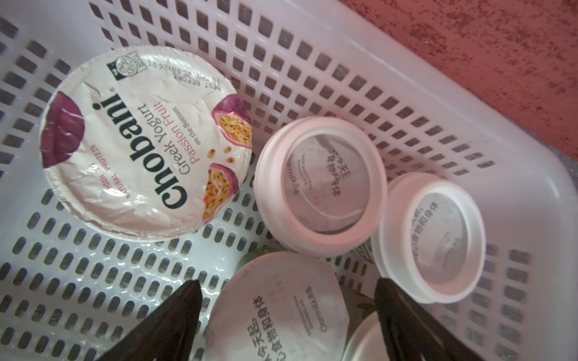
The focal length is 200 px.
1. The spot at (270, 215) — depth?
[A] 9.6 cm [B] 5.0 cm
A
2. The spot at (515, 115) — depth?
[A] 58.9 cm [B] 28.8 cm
B
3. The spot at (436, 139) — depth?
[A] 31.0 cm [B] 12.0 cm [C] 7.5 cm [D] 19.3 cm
B
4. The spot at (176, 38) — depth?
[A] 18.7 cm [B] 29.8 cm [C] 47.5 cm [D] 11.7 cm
D
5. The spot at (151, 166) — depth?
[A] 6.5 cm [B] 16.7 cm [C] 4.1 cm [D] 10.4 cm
D
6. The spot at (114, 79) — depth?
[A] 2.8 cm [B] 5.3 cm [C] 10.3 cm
C
